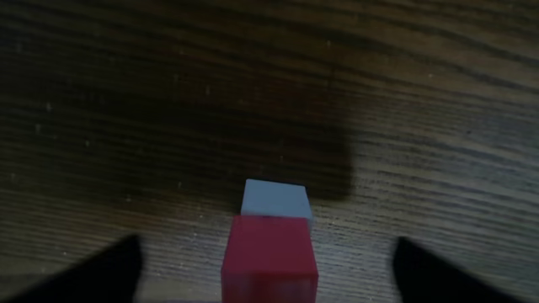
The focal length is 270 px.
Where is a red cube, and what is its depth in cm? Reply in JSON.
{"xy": [269, 256], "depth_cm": 8.4}
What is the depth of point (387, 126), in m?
0.112
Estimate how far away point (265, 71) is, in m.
0.105
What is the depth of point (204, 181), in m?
0.120
